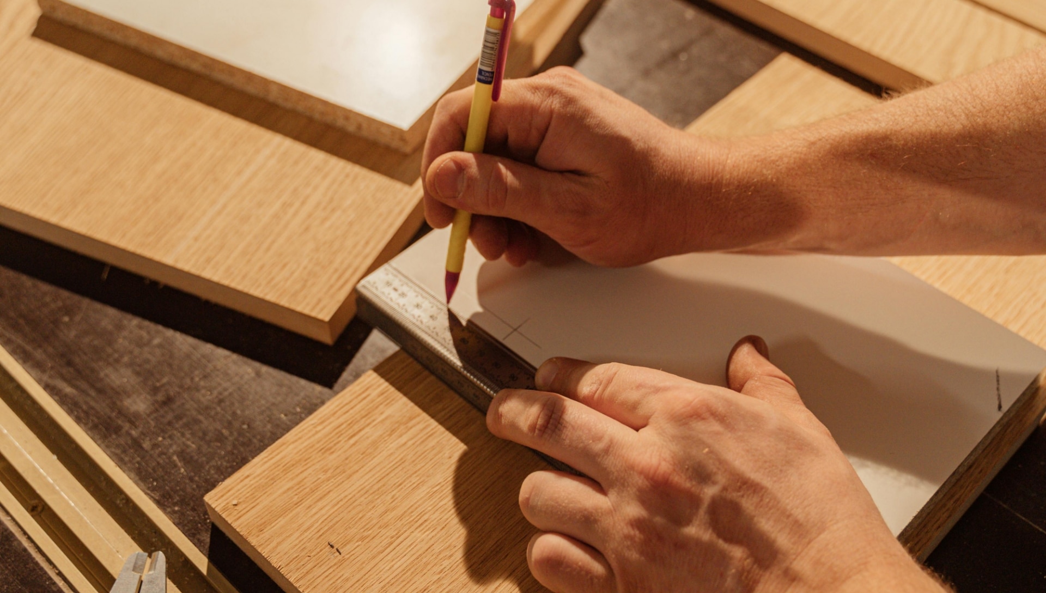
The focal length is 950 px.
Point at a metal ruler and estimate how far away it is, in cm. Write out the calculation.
Pixel: (442, 339)
Endpoints: (362, 280), (573, 471)
Span in the image = sqrt((573 - 362)^2 + (471 - 280)^2) = 285 px
Physical span ≈ 12.5 cm
Depth = focal length * physical span / span in the image = 950 * 12.5 / 285 = 41.7 cm
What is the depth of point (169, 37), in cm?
51.5
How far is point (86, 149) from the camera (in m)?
0.49
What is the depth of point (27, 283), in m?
0.47
